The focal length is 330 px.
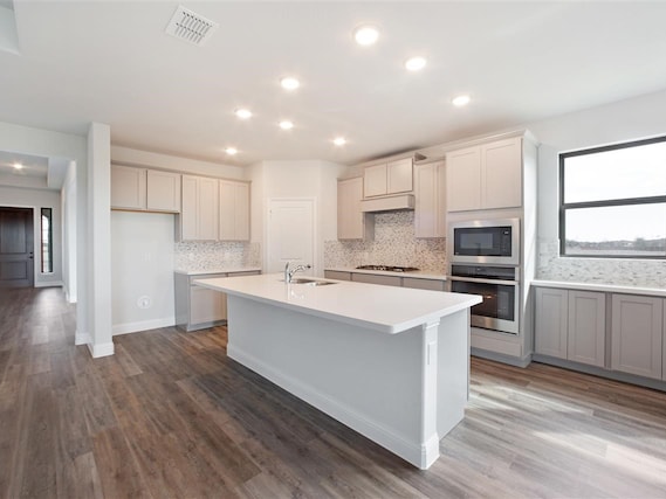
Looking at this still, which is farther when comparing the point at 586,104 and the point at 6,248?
the point at 6,248

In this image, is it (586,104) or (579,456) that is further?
(586,104)

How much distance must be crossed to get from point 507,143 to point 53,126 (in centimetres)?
494

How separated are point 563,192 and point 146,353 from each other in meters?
4.94

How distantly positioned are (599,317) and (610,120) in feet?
6.20

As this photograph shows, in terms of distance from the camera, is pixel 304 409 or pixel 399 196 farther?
pixel 399 196

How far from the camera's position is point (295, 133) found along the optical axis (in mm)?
3973

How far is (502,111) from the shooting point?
342 cm

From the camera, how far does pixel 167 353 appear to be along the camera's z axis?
12.1ft

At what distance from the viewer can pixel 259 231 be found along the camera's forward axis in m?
5.26

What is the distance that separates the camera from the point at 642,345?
2.92 m

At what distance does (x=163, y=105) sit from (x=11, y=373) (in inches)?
117

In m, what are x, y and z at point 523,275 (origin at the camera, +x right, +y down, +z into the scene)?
(1.89, 0.26, 3.39)

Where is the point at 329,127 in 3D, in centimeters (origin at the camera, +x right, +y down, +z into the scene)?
(-5, -140, 379)

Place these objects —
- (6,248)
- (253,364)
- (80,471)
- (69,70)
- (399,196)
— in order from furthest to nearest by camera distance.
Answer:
1. (6,248)
2. (399,196)
3. (253,364)
4. (69,70)
5. (80,471)

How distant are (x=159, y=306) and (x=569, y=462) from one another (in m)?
4.89

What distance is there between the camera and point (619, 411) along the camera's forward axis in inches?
99.4

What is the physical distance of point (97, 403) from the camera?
2517 millimetres

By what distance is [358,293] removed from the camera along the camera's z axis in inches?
99.7

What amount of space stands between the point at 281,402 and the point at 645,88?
408 cm

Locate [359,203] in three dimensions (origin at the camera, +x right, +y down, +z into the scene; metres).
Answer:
(0.40, -0.70, 5.07)

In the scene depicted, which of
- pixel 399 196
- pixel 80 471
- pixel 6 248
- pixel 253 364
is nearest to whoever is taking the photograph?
pixel 80 471

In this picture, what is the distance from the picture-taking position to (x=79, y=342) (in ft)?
13.0
